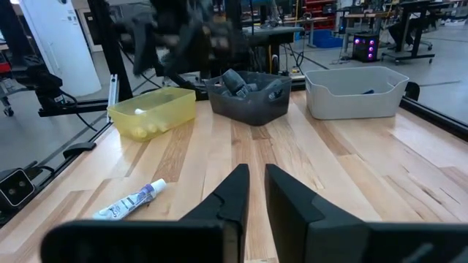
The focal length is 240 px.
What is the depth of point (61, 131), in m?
2.945
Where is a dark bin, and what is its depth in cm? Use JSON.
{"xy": [254, 109], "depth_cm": 51.4}
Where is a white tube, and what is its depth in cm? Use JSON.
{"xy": [118, 210], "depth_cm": 31.2}
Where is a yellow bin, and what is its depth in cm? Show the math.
Position in the image: (155, 112)
Edges: (116, 127), (194, 100)
Size in pixels = √((194 − 116)² + (127 − 100)²) = 83 px
Real size ≈ 19.2 cm
Depth = focal length × real size / size in pixels = 240 × 19.2 / 83 = 55.5 cm
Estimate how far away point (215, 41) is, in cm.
33.6
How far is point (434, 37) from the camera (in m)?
5.136
